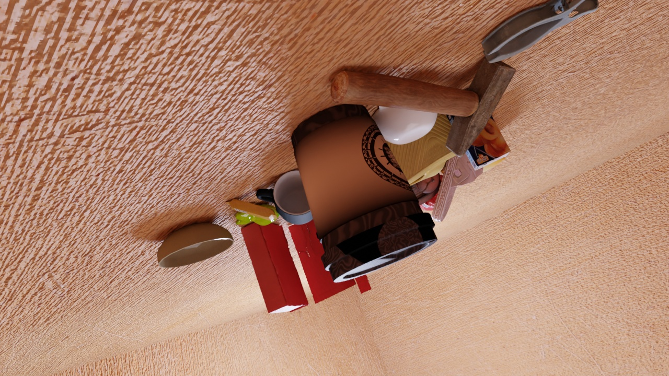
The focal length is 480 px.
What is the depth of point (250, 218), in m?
0.971
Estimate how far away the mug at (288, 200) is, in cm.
89.9
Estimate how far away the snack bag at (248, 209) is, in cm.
89.5
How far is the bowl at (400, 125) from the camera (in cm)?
78.5
